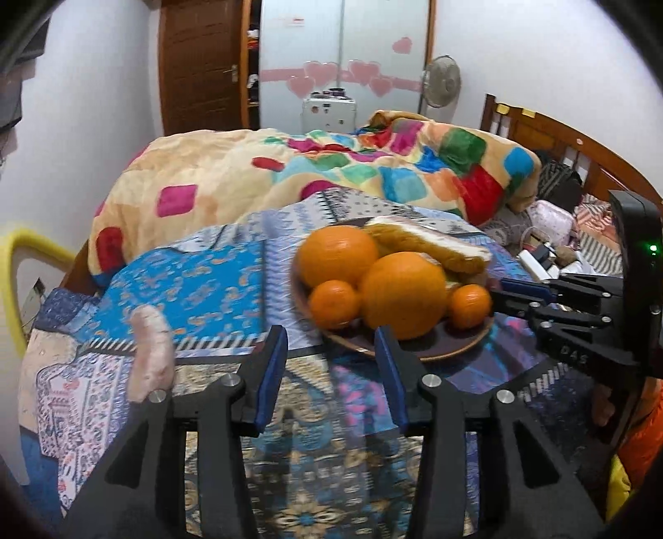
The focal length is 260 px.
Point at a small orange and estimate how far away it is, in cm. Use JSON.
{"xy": [332, 300], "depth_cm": 16.5}
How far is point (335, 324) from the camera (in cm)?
16.6
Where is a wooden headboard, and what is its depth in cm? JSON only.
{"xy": [502, 124], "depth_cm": 113.4}
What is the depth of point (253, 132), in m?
0.82
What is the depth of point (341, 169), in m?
0.59
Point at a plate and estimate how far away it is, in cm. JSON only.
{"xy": [443, 343], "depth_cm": 17.2}
